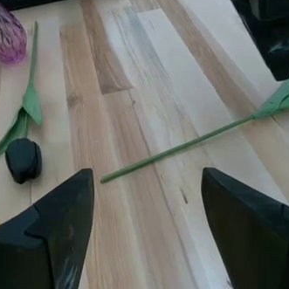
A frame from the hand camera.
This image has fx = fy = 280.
Horizontally, the yellow-orange flower at <214, 132> is offset from the gripper to the right.
Moving straight along its axis, the tool tip reaches the level of the black flower at <21, 157> after 14.4 cm.
For the fingertips to be even with the yellow-orange flower at <214, 132>, the arm must advance 17.7 cm.
The side-to-side move that centers the gripper on the black flower at <21, 157> is 10.5 cm to the left.
